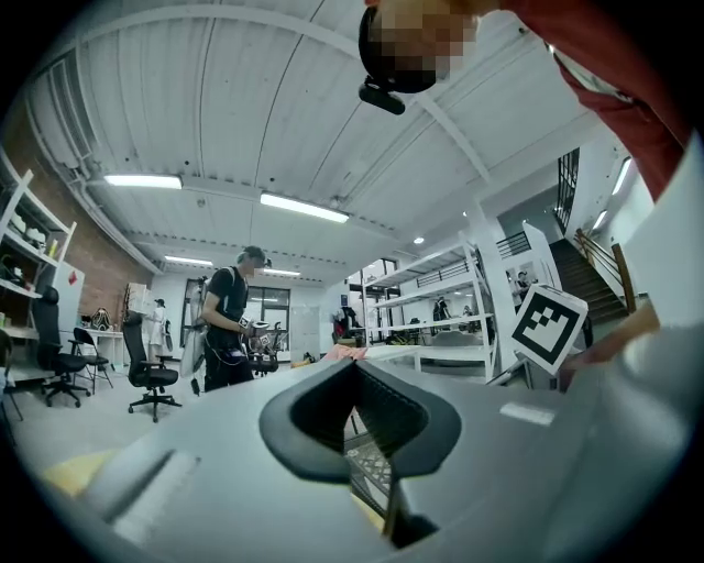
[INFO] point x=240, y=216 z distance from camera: 2.46 meters
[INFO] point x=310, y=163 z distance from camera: 1.72 meters
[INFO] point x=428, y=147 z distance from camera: 1.52 meters
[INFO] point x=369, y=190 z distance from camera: 2.22 meters
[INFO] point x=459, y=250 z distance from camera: 1.83 meters
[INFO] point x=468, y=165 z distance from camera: 1.68 meters
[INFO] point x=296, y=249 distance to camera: 3.84 meters
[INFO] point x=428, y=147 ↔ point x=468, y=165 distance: 0.69 meters
